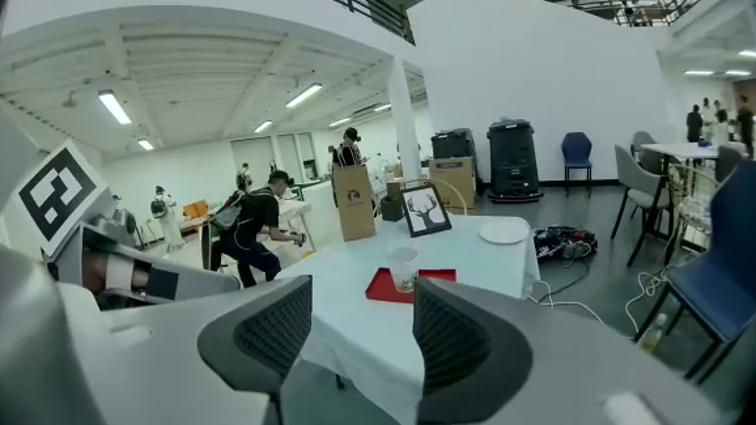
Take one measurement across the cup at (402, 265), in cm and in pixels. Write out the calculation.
True size ≈ 10.0 cm
Endpoints: (402, 247), (402, 292)
Apparent size = 292 - 247 = 45 px
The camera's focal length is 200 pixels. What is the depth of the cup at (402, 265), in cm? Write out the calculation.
Distance = focal length * true size / apparent size = 200 * 10.0 / 45 = 44.4 cm
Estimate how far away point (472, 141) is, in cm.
270.8
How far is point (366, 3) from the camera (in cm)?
255.5
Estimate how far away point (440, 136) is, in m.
2.681
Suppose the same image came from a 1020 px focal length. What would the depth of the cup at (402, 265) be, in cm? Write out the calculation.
Distance = focal length * true size / apparent size = 1020 * 10.0 / 45 = 226.7 cm
